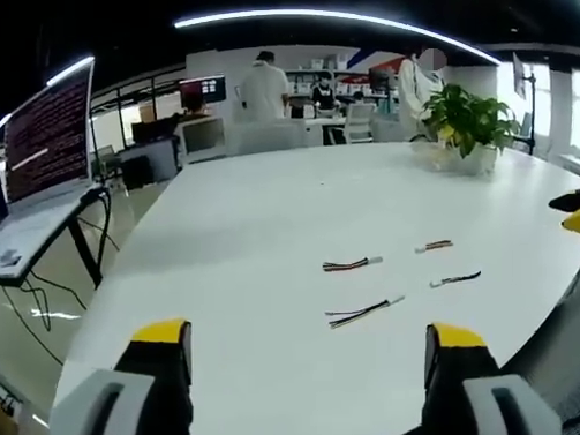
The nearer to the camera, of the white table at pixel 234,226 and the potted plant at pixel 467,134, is the white table.
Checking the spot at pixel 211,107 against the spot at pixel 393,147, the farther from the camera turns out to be the spot at pixel 211,107.
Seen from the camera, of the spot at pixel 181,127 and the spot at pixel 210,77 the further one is the spot at pixel 210,77.
